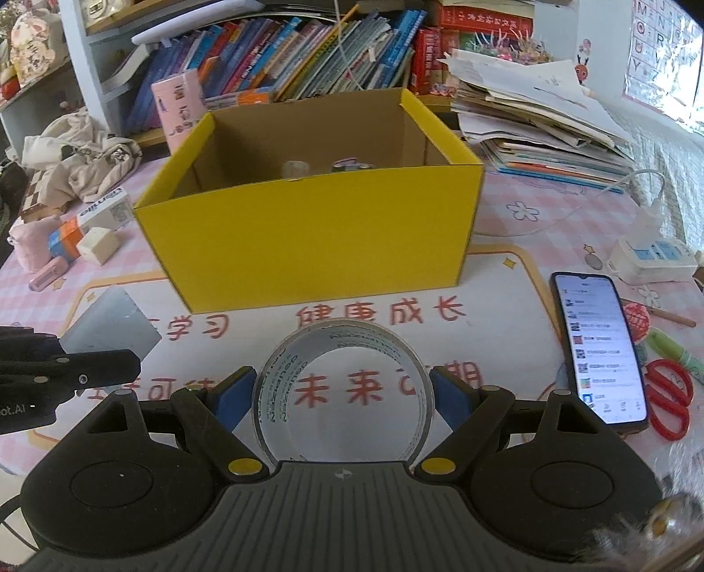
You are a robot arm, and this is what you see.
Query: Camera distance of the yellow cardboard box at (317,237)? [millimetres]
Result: approx. 226 mm
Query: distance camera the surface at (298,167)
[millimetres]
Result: approx. 306 mm
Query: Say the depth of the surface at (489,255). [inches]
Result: approx. 11.9 in
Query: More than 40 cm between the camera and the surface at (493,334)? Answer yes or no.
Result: no
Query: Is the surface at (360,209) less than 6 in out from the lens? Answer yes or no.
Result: no
